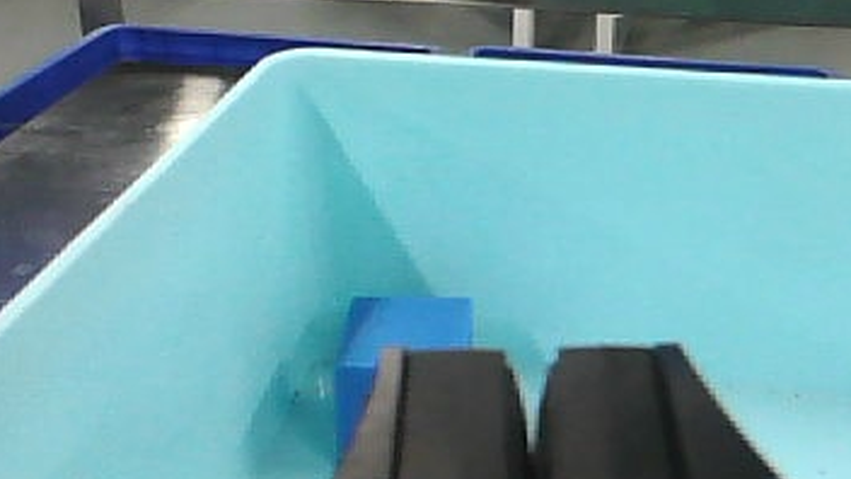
<question>What lateral offset do the fingertips have to make up to be aligned with the light-blue bin at (x=119, y=364), in centimetres?</question>
<answer>8.7 left</answer>
<question>Give the depth of the light-blue bin at (x=119, y=364) relative to the camera. Answer in centimetres.</question>
<answer>25.8</answer>
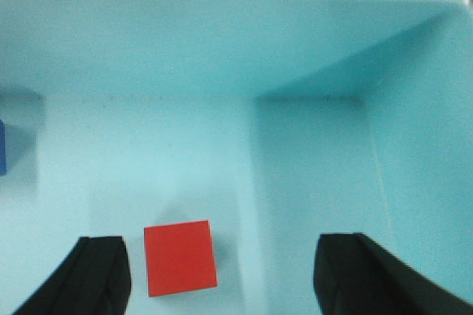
<question>What lateral offset do the fingertips have to make up to be aligned with the red cube, in centimetres?</question>
<answer>1.7 left</answer>
<question>Give the depth of the red cube relative to the camera. Answer in centimetres.</question>
<answer>20.8</answer>
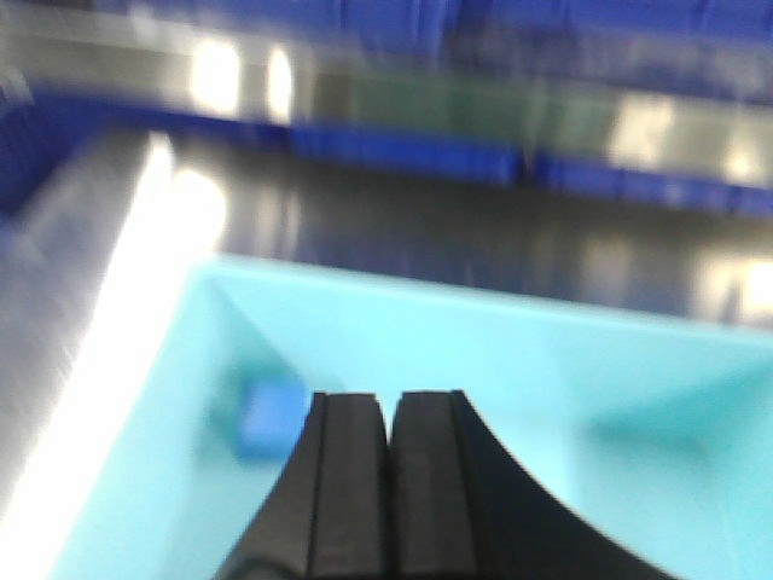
<question>What lateral offset do the fingertips have to make up to be aligned with the blue block at (x=268, y=418), in centimetres?</question>
<answer>6.2 left</answer>
<question>Give the depth of the blue block at (x=268, y=418) relative to the camera. Answer in centimetres.</question>
<answer>32.2</answer>
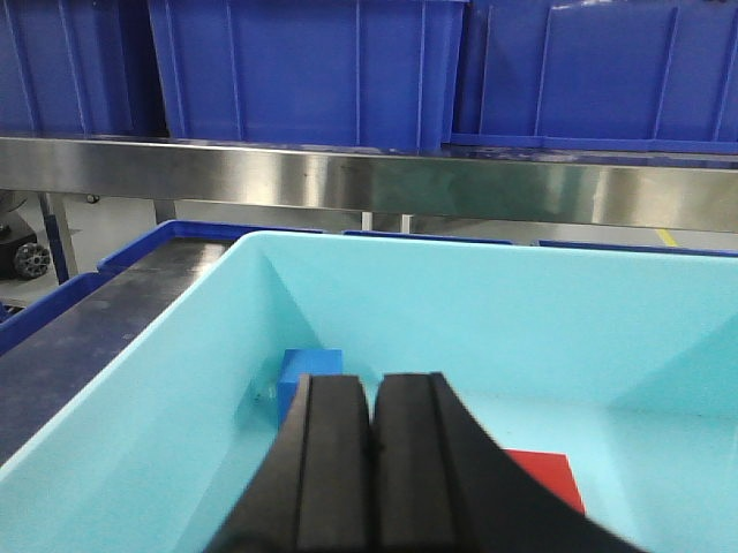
<question>What lateral offset do the fingertips have to make up to be aligned with the blue cube at (x=309, y=362), in centimetres?</question>
<answer>3.3 left</answer>
<question>Give the depth of the light cyan bin at (x=149, y=392) relative to the camera. Answer in centimetres.</question>
<answer>23.8</answer>
